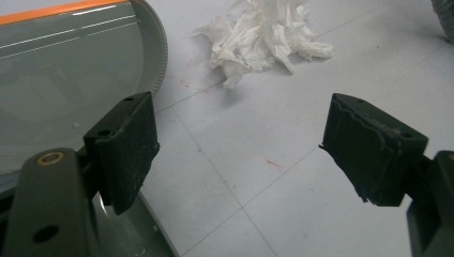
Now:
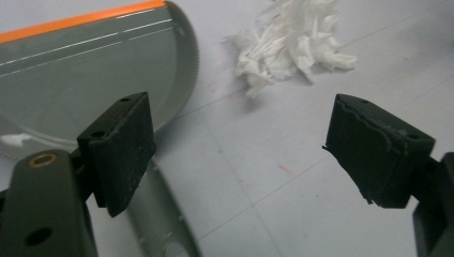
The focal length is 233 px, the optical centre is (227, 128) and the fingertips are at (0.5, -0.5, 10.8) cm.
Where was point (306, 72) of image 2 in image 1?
[285, 61]
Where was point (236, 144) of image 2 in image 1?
[217, 140]
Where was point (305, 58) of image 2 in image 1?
[282, 46]
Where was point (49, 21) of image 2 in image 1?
out of view
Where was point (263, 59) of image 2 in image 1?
[239, 49]
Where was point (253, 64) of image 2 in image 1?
[228, 52]
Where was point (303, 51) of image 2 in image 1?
[279, 40]
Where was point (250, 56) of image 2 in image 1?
[224, 46]
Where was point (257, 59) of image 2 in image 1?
[232, 49]
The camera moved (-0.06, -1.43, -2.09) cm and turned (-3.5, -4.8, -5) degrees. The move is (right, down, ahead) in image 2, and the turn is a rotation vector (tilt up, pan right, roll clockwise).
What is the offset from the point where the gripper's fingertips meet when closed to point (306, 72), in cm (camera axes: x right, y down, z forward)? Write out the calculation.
Match in image 1: (285, 61)
Lens distortion: small
With the camera's turn undone = (285, 61) rotated by (3.5, 4.8, 5) degrees = (314, 50)
Disparity in y = 50 - 72 = -22 px
Pixels from centre = 50 - 128 = -78 px
Depth = (focal length * move down - pixels from centre * move ahead) / disparity = (233 * (-1.43) - (-78) * (-2.09)) / (-22) = (-333.19 - 163.02) / (-22) = -496.21 / (-22) = 22.6 cm
Right of the camera = (x - centre x) * depth / focal length = (306 - 227) * 22.6 / 233 = 7.7 cm
Down from the camera = (y - centre y) * depth / focal length = (72 - 128) * 22.6 / 233 = -5.4 cm
From the fingertips = (right, down, depth) - fingertips = (7.7, -5.4, 22.6) - (0.5, -0.5, 10.8) = (7.2, -4.9, 11.8) cm
Between the fingers? no
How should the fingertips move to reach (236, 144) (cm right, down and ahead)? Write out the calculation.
Match in image 1: (217, 140)
Lens distortion: small
With the camera's turn undone = (217, 140) rotated by (3.5, 4.8, 5) degrees = (236, 126)
Disparity in y = 126 - 144 = -18 px
Pixels from centre = 126 - 128 = -2 px
Depth = (focal length * move down - pixels from centre * move ahead) / disparity = (233 * (-1.43) - (-2) * (-2.09)) / (-18) = (-333.19 - 4.18) / (-18) = -337.37 / (-18) = 18.7 cm
Right of the camera = (x - centre x) * depth / focal length = (236 - 227) * 18.7 / 233 = 0.7 cm
Down from the camera = (y - centre y) * depth / focal length = (144 - 128) * 18.7 / 233 = 1.3 cm
From the fingertips = (right, down, depth) - fingertips = (0.7, 1.3, 18.7) - (0.5, -0.5, 10.8) = (0.2, 1.8, 7.9) cm
Between the fingers? no
